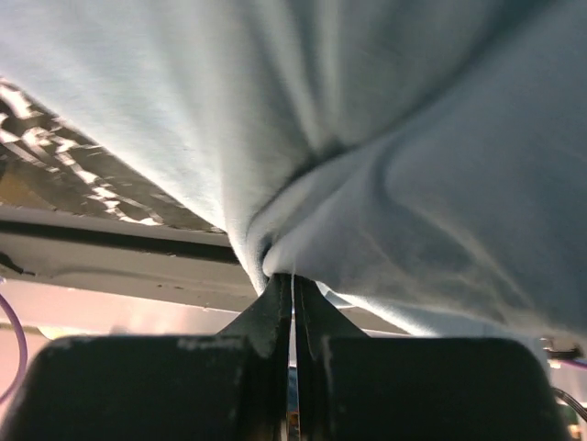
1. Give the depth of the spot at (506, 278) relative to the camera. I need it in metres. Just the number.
0.156
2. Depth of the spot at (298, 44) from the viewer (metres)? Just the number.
0.093
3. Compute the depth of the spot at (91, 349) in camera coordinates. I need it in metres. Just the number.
0.033
